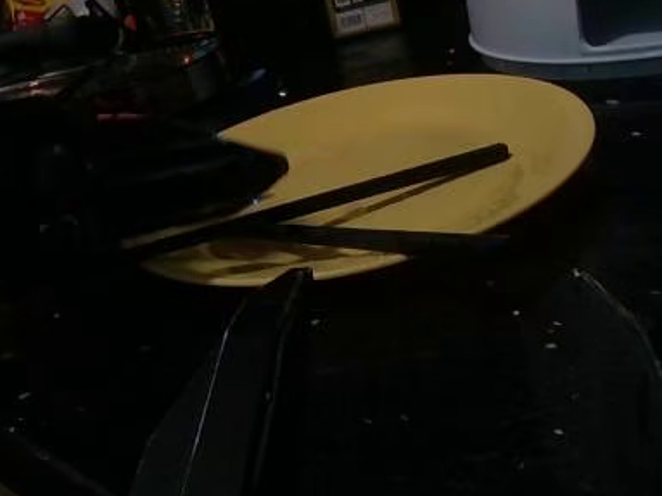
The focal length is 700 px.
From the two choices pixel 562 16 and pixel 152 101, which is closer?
pixel 562 16

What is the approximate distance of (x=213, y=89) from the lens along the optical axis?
546mm

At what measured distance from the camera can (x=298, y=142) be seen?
1.271ft

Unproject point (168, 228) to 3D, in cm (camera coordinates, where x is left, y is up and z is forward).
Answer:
(6.3, 0.8, 27.6)

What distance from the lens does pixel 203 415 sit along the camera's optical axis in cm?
7.9

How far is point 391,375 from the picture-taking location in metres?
0.203

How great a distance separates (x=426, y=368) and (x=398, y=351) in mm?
13

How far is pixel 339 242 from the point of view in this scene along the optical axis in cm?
24.1

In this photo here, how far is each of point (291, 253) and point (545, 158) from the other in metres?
0.109

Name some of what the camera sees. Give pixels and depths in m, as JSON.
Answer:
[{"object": "plate", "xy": [438, 120], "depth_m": 0.365}]

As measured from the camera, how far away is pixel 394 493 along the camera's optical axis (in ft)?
0.548

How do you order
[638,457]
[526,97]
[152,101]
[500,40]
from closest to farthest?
[638,457] → [526,97] → [500,40] → [152,101]

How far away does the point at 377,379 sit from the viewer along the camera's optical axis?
20.4cm

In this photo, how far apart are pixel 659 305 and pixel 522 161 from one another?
0.108 metres

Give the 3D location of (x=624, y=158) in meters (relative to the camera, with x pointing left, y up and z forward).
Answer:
(-0.125, 0.038, 0.286)

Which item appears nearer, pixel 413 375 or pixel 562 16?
pixel 413 375

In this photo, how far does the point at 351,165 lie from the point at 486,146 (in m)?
0.068

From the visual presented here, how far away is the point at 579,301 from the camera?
99 millimetres
